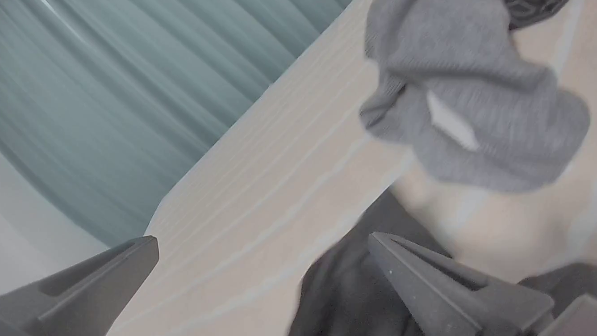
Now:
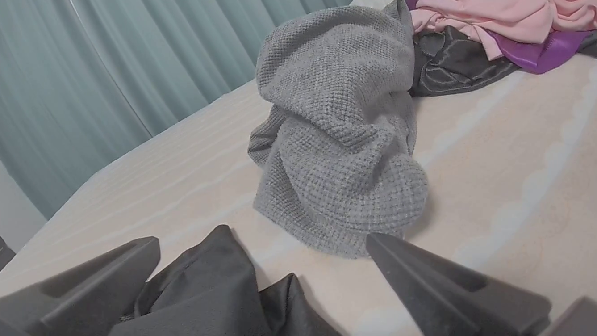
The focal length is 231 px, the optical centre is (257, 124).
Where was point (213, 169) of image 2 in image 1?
[324, 158]
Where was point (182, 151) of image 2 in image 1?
[264, 151]
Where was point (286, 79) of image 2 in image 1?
[427, 41]
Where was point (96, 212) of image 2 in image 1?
[193, 237]
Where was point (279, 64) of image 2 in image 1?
[398, 30]
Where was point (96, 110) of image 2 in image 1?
[144, 139]
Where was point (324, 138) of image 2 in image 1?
[495, 87]
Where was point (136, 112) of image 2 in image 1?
[184, 129]
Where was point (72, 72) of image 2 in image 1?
[109, 110]
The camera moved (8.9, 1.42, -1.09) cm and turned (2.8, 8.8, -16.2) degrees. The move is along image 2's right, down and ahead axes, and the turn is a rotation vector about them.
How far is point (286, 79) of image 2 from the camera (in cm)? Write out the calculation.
Same point in image 1: (427, 41)
Lens distortion: too large to triangulate
Depth ≈ 17.1 cm
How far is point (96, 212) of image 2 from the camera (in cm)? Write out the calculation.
Same point in image 1: (193, 237)
Lens distortion: too large to triangulate
Depth ≈ 44.9 cm
